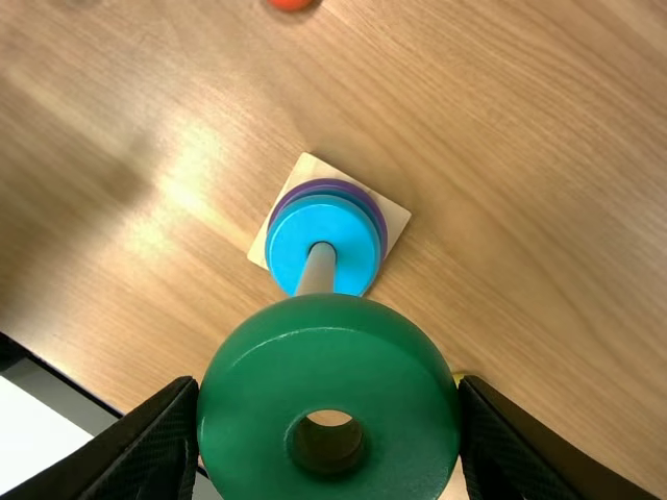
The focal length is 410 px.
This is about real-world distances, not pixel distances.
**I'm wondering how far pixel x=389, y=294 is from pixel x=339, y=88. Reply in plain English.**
The direct distance between pixel x=339, y=88 and pixel x=389, y=294 works out to 15.1 centimeters.

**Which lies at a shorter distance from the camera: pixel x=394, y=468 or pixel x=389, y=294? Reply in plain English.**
In the depth comparison of pixel x=394, y=468 and pixel x=389, y=294, the closer one is pixel x=394, y=468.

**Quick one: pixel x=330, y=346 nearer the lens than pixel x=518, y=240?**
Yep.

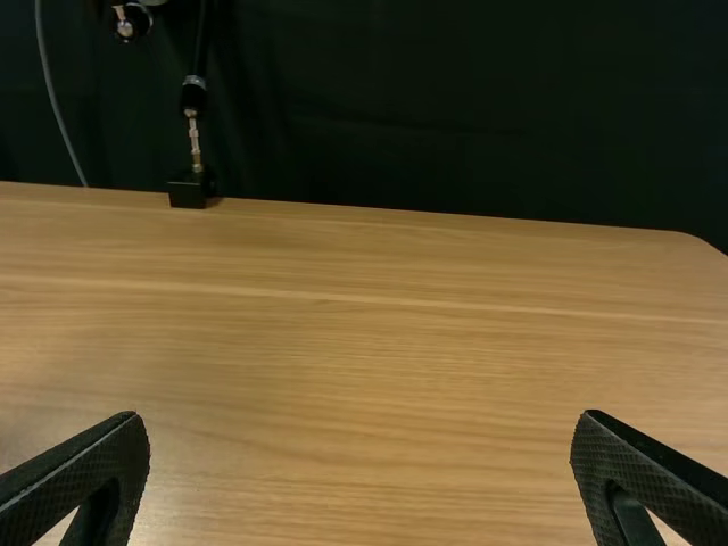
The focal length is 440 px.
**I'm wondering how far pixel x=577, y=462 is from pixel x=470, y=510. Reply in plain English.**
The direct distance between pixel x=470, y=510 and pixel x=577, y=462 works out to 17.8 centimeters.

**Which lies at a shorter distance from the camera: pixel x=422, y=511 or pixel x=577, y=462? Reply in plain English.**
In the depth comparison of pixel x=422, y=511 and pixel x=577, y=462, the closer one is pixel x=577, y=462.

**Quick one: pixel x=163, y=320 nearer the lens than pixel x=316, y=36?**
Yep.

